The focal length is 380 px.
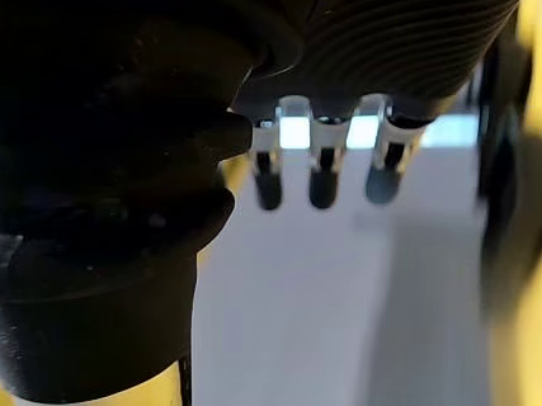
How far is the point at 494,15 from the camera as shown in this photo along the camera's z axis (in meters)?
0.085

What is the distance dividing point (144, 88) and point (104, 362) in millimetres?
49

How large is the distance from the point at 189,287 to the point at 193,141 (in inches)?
1.12

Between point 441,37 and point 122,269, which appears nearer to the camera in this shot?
point 122,269

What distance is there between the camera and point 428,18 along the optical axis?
0.270ft

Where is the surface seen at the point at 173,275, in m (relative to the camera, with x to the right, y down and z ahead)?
(-0.017, 0.013, 0.068)

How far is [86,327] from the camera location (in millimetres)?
65

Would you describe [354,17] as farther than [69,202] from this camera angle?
Yes

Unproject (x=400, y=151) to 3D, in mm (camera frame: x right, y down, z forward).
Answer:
(51, -20, 155)

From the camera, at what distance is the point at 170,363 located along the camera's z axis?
78 mm

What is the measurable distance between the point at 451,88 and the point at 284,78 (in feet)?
0.154

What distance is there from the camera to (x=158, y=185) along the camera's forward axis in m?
0.061

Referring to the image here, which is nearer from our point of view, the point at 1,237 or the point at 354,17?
the point at 1,237

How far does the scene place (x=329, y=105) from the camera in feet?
0.395

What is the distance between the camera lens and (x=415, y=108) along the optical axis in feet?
0.394

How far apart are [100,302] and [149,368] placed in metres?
0.021

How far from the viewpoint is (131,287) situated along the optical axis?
6.3 cm

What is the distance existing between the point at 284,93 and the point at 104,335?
0.078 meters

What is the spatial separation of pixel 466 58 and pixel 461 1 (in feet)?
0.071

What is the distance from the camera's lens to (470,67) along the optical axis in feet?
0.339

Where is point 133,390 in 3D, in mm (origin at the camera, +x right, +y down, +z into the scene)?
(-28, 38, 75)
